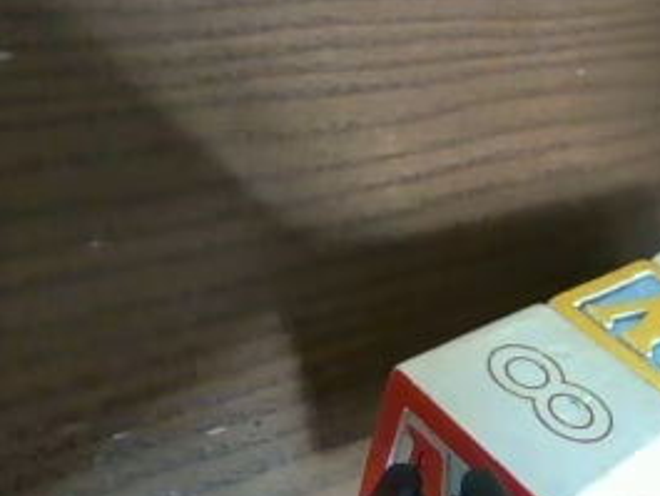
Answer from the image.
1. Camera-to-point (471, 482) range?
87 millimeters
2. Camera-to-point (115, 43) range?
115 millimeters
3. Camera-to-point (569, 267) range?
158 millimeters
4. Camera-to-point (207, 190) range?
122 millimeters
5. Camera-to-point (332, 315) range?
132 millimeters
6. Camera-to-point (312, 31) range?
131 millimeters
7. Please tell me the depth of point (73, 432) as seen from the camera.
112 millimeters
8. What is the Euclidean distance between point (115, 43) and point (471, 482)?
75 millimeters
